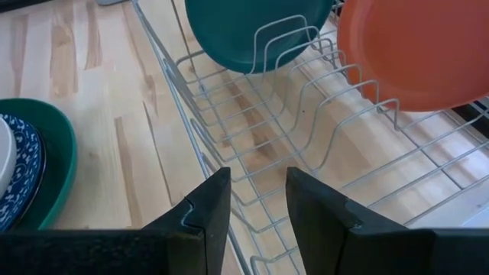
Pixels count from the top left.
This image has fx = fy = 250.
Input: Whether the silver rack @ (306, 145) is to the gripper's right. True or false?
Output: True.
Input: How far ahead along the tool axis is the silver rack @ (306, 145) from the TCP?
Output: 174mm.
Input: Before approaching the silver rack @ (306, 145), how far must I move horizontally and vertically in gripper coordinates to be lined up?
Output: Right by 62mm; down by 58mm.
